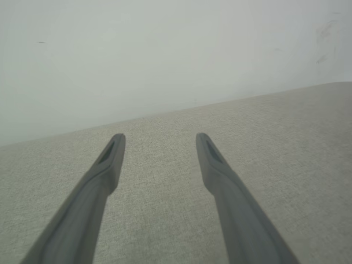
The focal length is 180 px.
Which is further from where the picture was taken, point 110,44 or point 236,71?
point 236,71

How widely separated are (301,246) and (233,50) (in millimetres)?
514

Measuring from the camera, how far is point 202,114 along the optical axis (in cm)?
36.1

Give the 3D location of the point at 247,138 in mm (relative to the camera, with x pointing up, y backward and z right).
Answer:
(-10, -272, 105)

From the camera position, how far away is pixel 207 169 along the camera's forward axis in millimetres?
84

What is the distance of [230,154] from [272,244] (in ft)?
0.646

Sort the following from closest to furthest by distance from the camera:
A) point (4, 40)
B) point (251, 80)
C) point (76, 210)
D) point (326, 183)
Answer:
point (76, 210)
point (326, 183)
point (4, 40)
point (251, 80)

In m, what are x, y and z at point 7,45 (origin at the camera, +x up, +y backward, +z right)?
(0.199, -0.372, -0.388)

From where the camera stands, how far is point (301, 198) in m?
0.185

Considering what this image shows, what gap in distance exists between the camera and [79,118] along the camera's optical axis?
1.646 feet

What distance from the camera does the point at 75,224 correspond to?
0.061 meters

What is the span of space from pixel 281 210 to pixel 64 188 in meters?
0.241

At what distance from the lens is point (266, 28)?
20.71 inches

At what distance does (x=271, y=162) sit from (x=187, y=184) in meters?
0.111

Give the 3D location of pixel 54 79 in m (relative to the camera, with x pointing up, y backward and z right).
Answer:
(0.135, -0.435, -0.312)

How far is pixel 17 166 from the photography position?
262 mm

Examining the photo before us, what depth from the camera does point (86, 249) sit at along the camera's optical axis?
0.208 ft

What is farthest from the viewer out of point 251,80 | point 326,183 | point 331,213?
point 251,80

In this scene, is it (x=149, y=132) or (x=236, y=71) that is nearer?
(x=149, y=132)

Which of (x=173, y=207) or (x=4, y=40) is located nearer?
(x=173, y=207)

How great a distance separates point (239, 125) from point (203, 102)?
0.292m

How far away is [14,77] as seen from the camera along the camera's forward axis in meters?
0.408

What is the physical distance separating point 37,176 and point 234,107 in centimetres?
35.7
